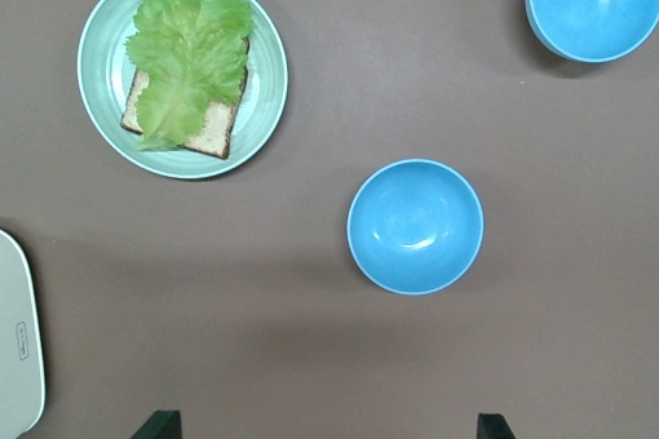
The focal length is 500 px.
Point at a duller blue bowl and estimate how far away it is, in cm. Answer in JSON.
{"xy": [414, 225], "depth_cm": 53.2}
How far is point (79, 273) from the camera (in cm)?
53.1
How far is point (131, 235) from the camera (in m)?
0.528
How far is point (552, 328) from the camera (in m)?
0.573
